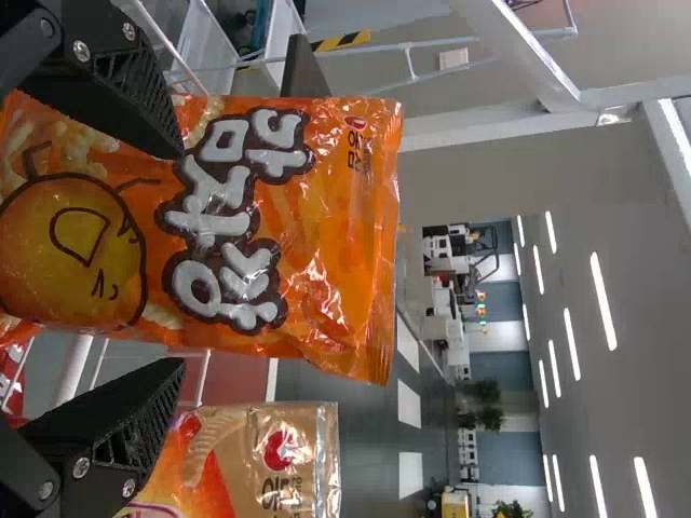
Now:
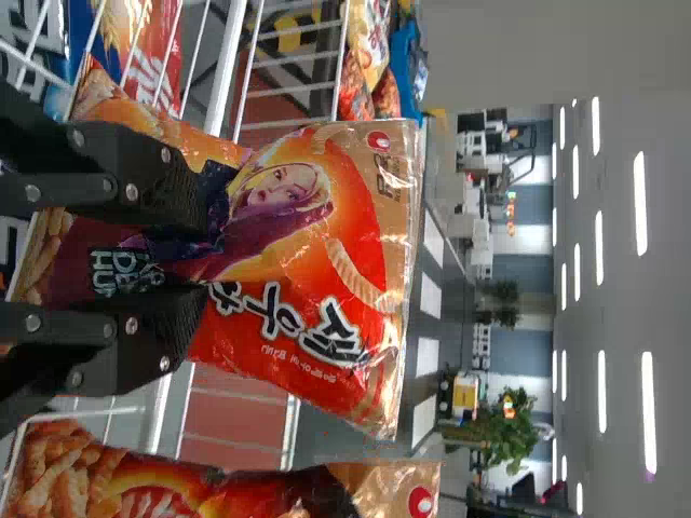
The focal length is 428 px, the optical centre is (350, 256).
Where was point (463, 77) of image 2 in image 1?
[418, 196]
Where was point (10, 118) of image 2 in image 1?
moved
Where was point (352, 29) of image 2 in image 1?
hidden
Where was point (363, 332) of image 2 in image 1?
moved
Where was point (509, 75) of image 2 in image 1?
[460, 193]
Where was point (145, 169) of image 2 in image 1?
moved
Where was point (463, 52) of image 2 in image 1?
[415, 175]
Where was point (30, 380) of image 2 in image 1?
on the gripper
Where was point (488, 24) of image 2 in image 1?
[435, 151]
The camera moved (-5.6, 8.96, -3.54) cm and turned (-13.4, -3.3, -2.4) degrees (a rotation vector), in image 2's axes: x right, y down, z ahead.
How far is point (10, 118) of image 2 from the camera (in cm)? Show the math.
Match in image 1: it moved, so can't triangulate
Depth by eye ≈ 9.9 cm
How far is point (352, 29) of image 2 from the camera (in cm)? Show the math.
Match in image 1: hidden, so can't triangulate
Depth by eye ≈ 102.0 cm
